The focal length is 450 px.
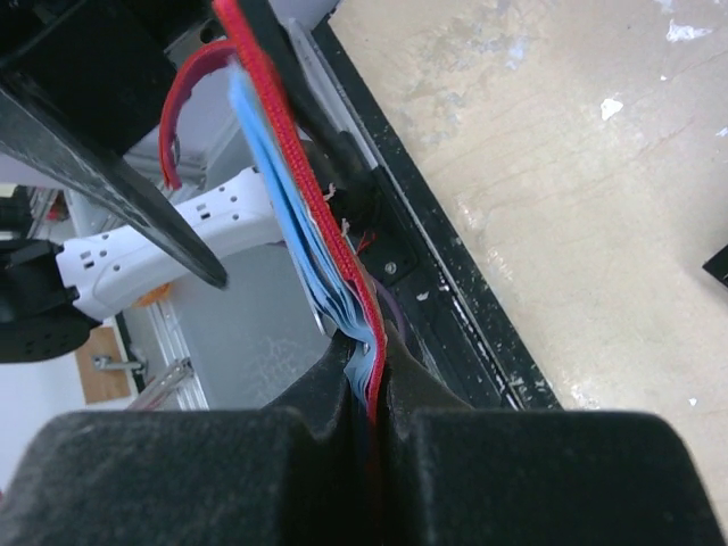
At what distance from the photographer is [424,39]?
1.620ft

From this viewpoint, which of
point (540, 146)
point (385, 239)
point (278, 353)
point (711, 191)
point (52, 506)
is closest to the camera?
point (52, 506)

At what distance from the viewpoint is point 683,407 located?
1.171 feet

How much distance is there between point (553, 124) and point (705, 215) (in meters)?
0.148

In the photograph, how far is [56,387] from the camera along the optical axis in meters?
2.322

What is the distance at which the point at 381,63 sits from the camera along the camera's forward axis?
53.2cm

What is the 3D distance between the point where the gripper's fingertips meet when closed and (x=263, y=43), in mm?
93

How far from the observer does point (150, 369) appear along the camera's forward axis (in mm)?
2586

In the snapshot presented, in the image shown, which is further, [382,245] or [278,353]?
[278,353]

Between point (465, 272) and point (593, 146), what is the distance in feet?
0.550

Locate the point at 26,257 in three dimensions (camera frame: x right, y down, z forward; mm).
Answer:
(-289, -18, 370)

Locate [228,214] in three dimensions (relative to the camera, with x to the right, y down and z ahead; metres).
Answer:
(-0.129, -0.058, 0.402)

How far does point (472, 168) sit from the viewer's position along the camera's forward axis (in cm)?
46.4

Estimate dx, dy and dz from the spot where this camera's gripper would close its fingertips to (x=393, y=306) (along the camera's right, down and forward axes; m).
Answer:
(0.026, 0.016, 0.365)

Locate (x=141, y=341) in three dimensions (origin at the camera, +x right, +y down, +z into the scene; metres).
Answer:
(-1.374, 0.375, 2.650)

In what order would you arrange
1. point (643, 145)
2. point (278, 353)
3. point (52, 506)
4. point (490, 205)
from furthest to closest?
point (278, 353), point (490, 205), point (643, 145), point (52, 506)

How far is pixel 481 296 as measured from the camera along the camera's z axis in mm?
463

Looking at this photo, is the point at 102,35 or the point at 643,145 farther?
the point at 643,145

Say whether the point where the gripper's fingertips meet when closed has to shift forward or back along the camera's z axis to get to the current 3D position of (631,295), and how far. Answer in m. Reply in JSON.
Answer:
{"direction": "forward", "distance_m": 0.228}

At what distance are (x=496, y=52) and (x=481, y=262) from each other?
0.691ft

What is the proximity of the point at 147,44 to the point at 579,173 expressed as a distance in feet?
1.188

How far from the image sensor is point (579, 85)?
1.305ft

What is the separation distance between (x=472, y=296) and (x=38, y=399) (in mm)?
2579

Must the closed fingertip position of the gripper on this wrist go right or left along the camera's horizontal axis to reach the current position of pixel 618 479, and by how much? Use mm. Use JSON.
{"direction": "right", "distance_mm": 18}

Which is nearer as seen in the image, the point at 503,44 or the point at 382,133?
the point at 503,44

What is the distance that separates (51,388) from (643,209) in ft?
9.116

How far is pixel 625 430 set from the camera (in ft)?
0.108
